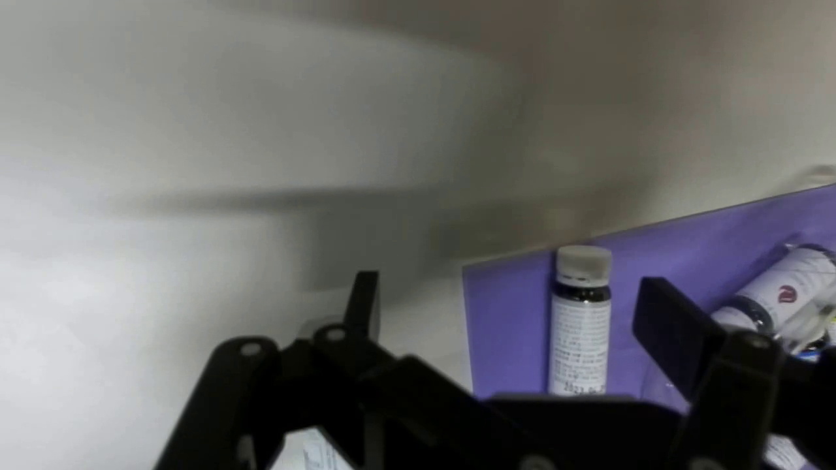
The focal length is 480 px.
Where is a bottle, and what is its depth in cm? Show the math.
Position in the image: (581, 340)
Edge pixels: (551, 319), (610, 322)
Size in pixels = sqrt((610 - 551)^2 + (322 - 319)^2) = 59 px
True size ≈ 2.5 cm
Depth = focal length * true size / size in pixels = 480 * 2.5 / 59 = 20.3 cm
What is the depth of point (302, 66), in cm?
16.4
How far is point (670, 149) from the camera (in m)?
0.230
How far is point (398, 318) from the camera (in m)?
0.192
